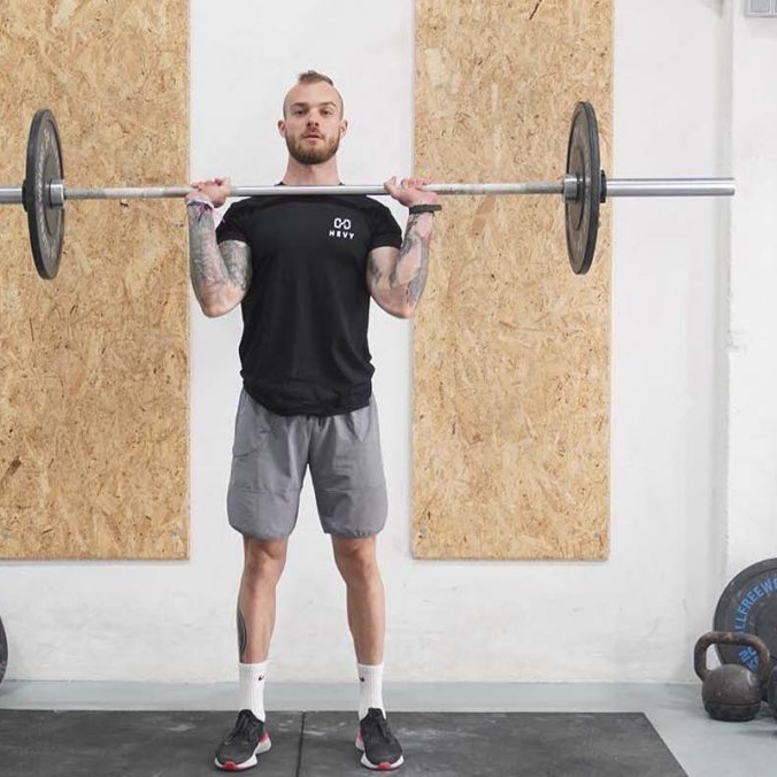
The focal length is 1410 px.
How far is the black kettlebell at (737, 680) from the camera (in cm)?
339.1
